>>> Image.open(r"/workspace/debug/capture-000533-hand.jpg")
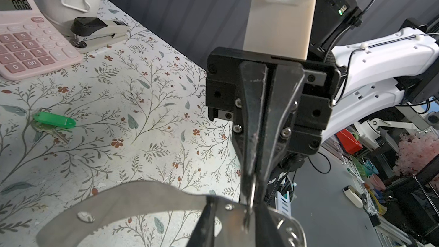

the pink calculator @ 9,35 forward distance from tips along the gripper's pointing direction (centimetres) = 27.1
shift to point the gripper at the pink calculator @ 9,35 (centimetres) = left 35.7; up 3.1
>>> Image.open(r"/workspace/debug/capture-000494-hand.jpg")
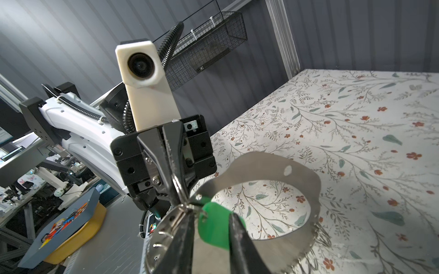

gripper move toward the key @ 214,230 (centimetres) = right 0.3; down 0.3; back 0.3
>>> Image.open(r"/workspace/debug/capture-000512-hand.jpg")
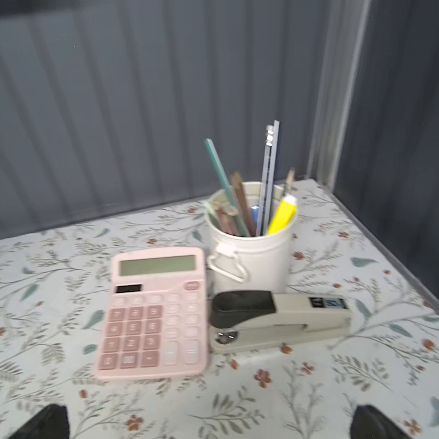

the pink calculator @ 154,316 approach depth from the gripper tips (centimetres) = 20.3
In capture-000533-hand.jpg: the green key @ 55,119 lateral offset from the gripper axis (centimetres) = left 26.2
